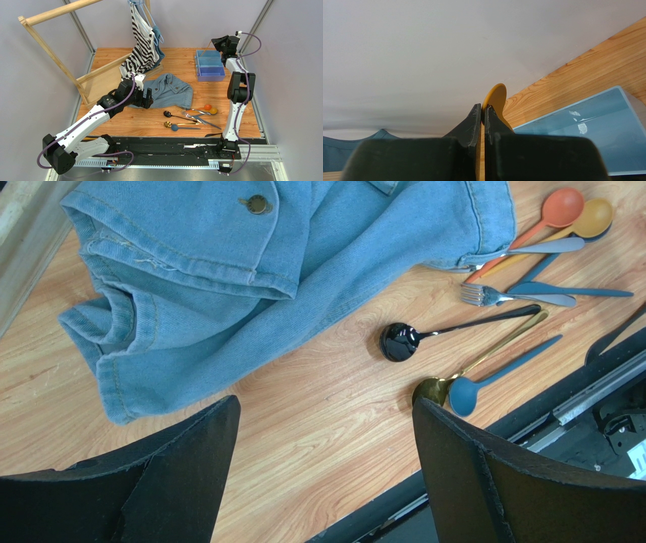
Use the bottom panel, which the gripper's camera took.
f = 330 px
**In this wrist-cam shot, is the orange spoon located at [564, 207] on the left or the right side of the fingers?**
right

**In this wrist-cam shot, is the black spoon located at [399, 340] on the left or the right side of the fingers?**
right

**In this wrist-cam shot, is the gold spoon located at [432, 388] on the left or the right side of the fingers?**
right

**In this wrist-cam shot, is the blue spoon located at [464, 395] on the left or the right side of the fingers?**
right

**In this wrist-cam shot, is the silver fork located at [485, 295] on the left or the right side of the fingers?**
right

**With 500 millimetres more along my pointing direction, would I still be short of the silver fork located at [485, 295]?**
No

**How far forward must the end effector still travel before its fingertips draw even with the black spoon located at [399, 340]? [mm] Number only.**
138

